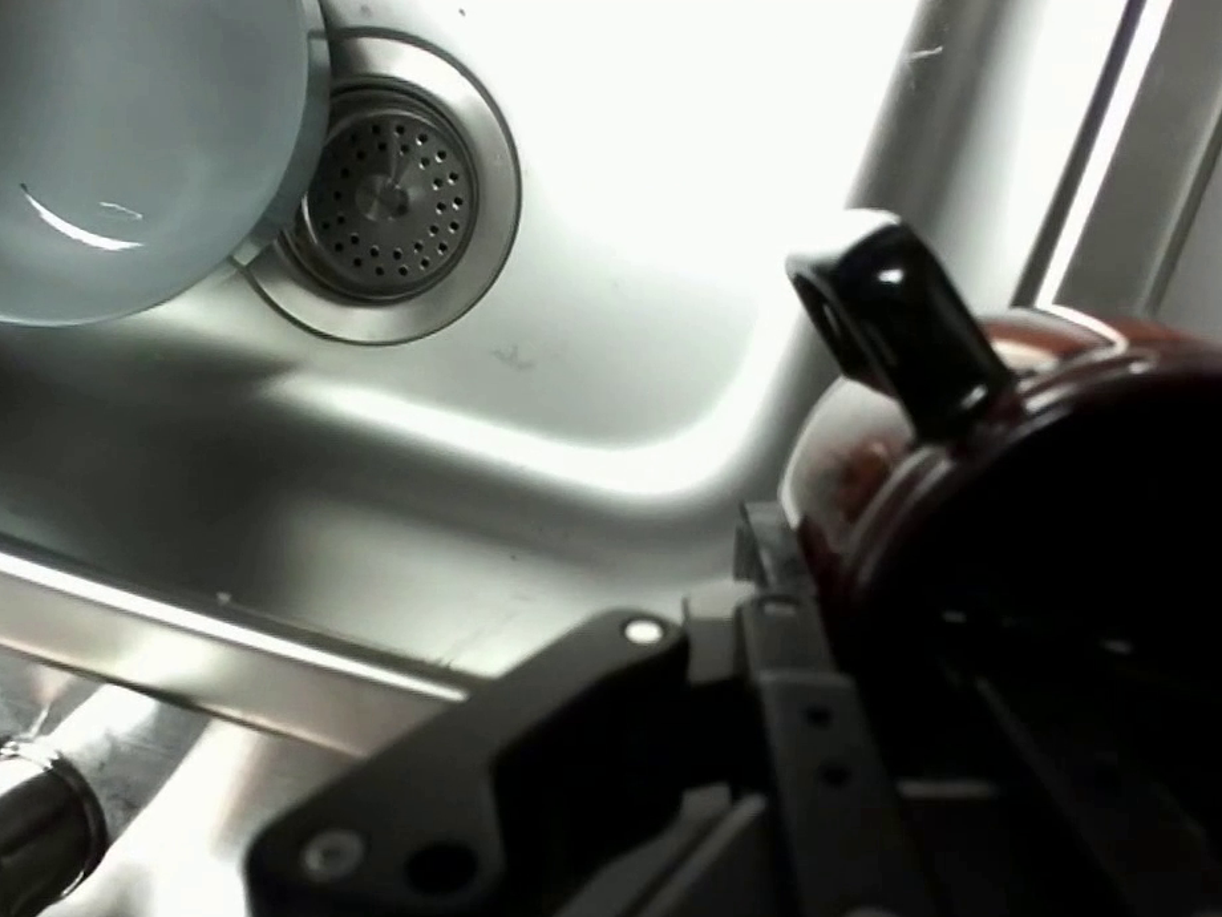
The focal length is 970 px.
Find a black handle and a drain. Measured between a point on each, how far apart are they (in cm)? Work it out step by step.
Black handle: pixel (879, 297), depth: about 13.4 cm
Drain: pixel (389, 203), depth: about 38.2 cm
Gap across the image: about 15.0 cm
Depth gap = 38.2 - 13.4 = 24.8 cm
Total distance = sqrt(gap across the image^2 + depth gap^2) = sqrt(15.0^2 + 24.8^2) = 29.0 cm
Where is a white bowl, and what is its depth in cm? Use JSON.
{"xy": [53, 150], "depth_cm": 37.2}
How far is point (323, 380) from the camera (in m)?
0.395
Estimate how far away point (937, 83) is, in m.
0.354
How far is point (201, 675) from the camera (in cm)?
25.0
